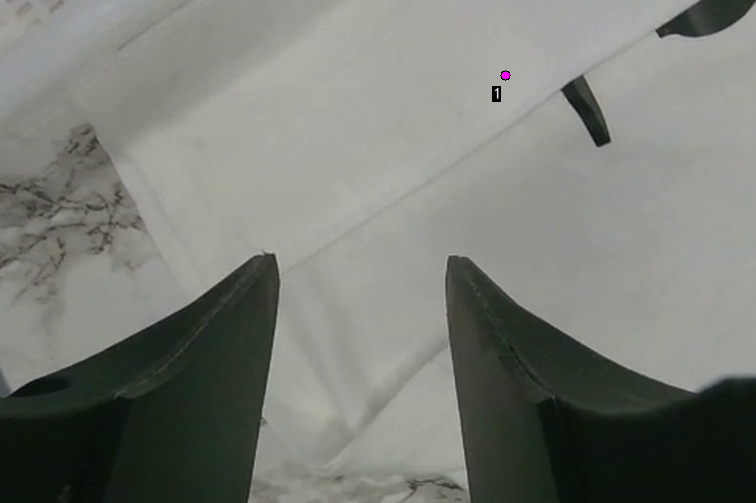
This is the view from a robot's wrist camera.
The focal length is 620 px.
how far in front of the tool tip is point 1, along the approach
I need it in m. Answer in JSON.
{"estimate_m": 0.128}

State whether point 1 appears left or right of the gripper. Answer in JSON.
{"estimate": "right"}

